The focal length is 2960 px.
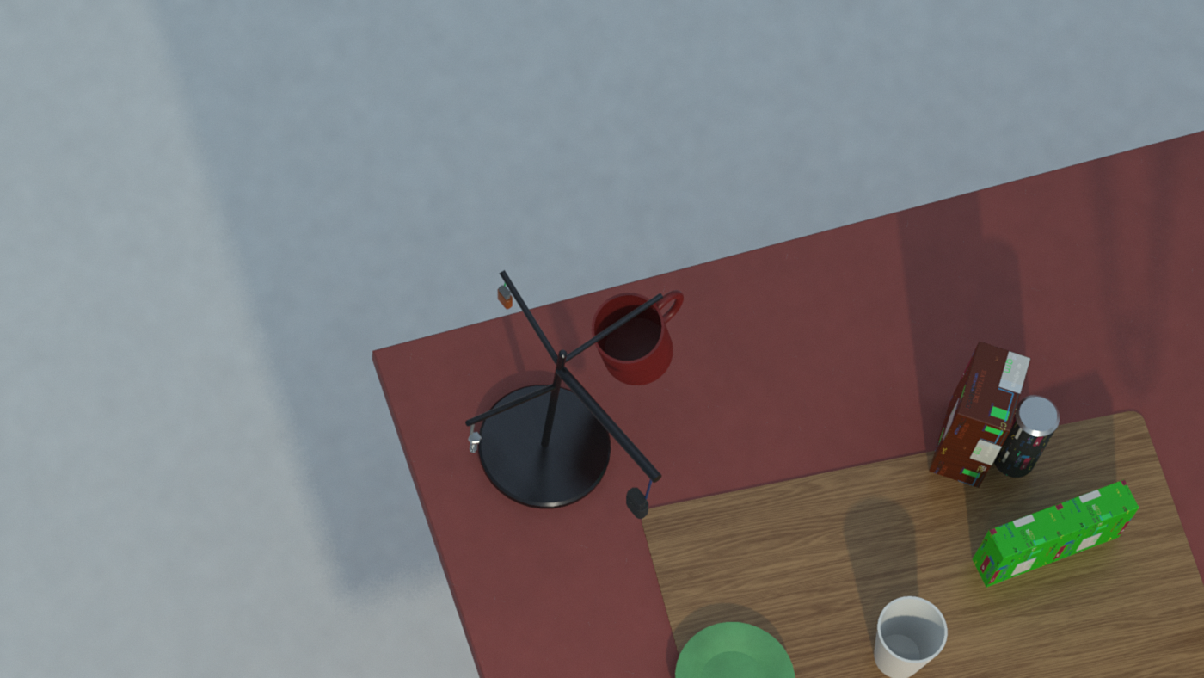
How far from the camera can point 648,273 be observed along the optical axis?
4.681 metres

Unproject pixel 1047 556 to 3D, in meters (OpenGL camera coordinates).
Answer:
(0.528, -0.257, -3.511)

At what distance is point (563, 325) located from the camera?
362.4cm

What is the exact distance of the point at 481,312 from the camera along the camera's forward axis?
4.623 meters

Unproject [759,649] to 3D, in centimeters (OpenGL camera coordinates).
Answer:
(18.4, -36.1, -345.3)

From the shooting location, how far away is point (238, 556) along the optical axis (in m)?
4.410

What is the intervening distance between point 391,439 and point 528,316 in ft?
4.007

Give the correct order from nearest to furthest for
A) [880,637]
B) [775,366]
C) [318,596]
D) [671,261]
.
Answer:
[880,637] → [775,366] → [318,596] → [671,261]

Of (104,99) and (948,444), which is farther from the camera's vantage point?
(104,99)

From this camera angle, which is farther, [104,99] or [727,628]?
[104,99]

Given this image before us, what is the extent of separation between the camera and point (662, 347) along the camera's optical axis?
339.6 centimetres

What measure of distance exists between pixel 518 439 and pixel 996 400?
569mm

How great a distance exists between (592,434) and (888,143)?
1.431 m

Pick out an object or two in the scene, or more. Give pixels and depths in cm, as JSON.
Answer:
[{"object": "box", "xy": [1054, 533], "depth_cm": 346.0}, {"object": "plug", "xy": [505, 297], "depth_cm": 334.7}]

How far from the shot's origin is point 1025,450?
3513 mm

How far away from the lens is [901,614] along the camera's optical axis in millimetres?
3443

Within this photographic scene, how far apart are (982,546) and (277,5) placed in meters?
1.833

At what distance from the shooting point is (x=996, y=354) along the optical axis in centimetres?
346.7
